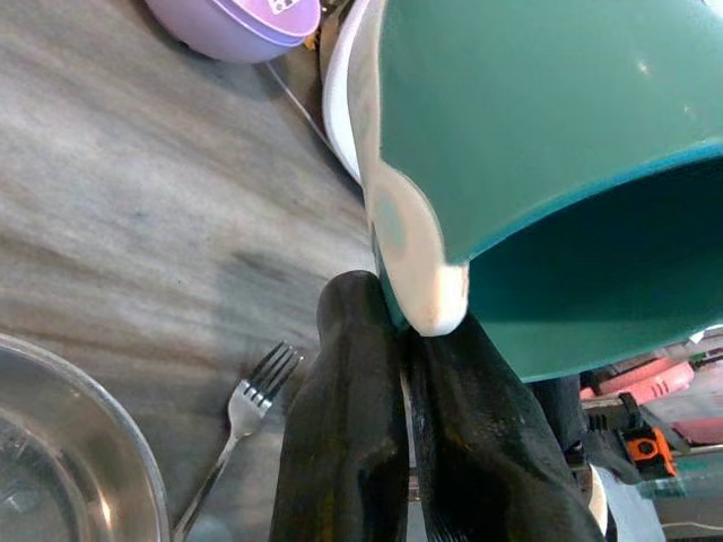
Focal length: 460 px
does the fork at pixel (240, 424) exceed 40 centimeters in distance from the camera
no
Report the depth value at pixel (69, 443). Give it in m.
0.170 meters
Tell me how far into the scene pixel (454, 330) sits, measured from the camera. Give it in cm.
7.0 centimeters
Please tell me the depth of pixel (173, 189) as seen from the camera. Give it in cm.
27.0 centimeters
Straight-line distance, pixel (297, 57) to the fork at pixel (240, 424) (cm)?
34.6 centimeters
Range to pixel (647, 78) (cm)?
6.1 centimeters
